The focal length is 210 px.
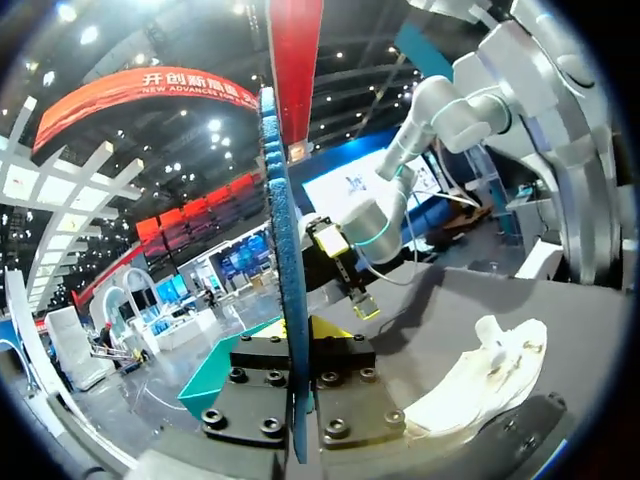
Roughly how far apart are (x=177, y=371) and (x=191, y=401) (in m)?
3.873

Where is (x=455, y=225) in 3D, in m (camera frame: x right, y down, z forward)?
(2.647, -0.259, 3.301)

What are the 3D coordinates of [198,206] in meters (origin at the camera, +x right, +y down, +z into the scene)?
(-4.214, -1.209, 6.911)

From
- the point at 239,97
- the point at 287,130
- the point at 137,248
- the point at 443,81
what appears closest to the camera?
the point at 443,81

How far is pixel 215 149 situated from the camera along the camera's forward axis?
5400 millimetres

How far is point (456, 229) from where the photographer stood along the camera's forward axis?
3283 mm

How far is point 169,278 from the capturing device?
20.701ft

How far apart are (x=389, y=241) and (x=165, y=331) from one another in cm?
596.4

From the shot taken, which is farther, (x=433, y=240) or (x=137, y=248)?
(x=137, y=248)

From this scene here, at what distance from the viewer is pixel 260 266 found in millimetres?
7152

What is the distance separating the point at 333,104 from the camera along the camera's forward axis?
569.2 centimetres

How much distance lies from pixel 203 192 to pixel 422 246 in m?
7.176

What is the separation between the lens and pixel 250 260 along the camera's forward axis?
23.325 ft

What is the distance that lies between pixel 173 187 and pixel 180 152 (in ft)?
5.307

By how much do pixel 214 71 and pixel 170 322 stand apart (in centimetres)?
623.6

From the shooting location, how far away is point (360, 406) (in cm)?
4.8

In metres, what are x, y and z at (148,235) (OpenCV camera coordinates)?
(-6.289, -0.150, 6.294)

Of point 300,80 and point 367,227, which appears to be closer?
point 367,227

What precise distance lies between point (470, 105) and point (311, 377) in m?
0.550

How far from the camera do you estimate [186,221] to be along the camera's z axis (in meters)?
6.760

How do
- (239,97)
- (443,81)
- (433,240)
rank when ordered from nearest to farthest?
(443,81)
(433,240)
(239,97)

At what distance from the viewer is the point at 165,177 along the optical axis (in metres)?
5.205

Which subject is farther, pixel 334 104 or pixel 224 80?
pixel 334 104
